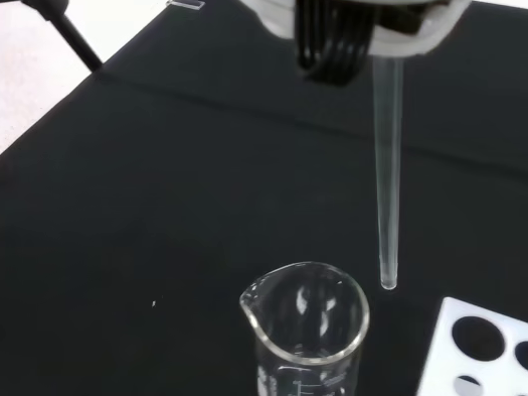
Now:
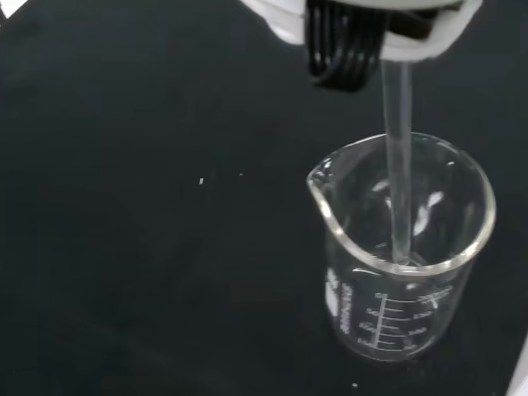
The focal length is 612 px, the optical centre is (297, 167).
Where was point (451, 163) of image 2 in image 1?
[339, 282]
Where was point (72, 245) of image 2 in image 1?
[48, 367]
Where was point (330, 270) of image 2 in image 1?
[260, 367]
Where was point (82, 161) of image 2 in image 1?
[51, 296]
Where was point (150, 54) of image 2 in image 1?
[103, 201]
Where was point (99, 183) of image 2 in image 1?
[66, 313]
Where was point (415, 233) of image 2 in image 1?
[321, 333]
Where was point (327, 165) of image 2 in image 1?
[253, 288]
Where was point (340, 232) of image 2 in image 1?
[265, 338]
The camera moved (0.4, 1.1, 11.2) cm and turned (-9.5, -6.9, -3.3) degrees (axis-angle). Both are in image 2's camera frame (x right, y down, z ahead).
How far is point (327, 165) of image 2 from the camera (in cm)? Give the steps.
Match in image 1: (253, 288)
Lens distortion: small
Without the rotation = (253, 288) rotated by (9.5, 6.9, 3.3) degrees = (323, 184)
Shift in y = 184 - 165 = 19 px
Pixels from centre = 184 - 167 = 17 px
Depth = (focal length * move down - pixels from centre * move ahead) / shift = (612 * 1.1 - 17 * 11.2) / 19 = (673.2 - 190.4) / 19 = 482.8 / 19 = 25.4 cm
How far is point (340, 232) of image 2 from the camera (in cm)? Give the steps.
Match in image 1: (265, 338)
Lens distortion: small
Without the rotation = (265, 338) rotated by (9.5, 6.9, 3.3) degrees = (332, 233)
Shift in x = 332 - 340 = -8 px, too small to triangulate
Estimated depth: about 23.5 cm
